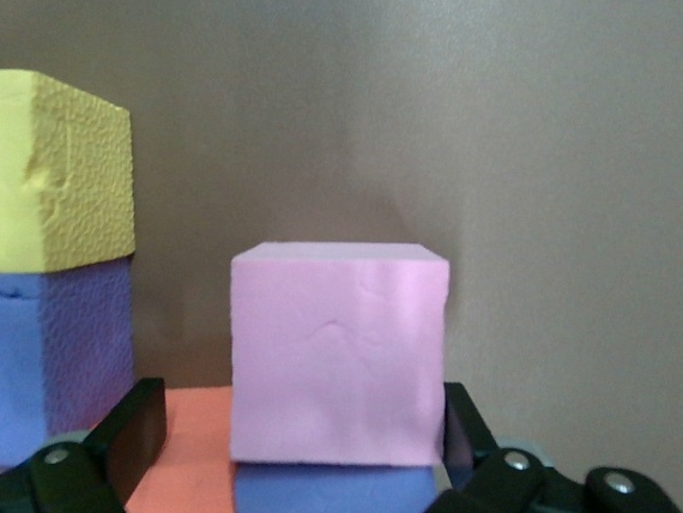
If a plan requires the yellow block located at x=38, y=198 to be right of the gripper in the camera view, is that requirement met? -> No
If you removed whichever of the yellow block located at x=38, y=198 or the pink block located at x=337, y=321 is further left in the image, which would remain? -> The pink block
